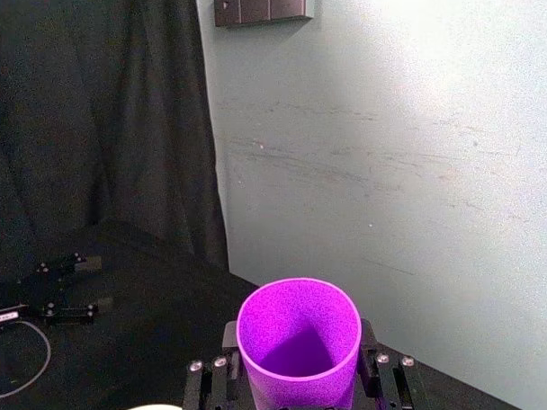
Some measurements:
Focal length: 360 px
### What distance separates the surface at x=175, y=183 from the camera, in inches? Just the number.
39.0

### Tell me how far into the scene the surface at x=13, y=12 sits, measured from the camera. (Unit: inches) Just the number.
27.3

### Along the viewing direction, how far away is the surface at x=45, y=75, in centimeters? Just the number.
75.2

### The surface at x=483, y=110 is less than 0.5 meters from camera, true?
No

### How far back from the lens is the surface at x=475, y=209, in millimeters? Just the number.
642

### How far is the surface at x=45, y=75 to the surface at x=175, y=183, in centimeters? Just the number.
39.0

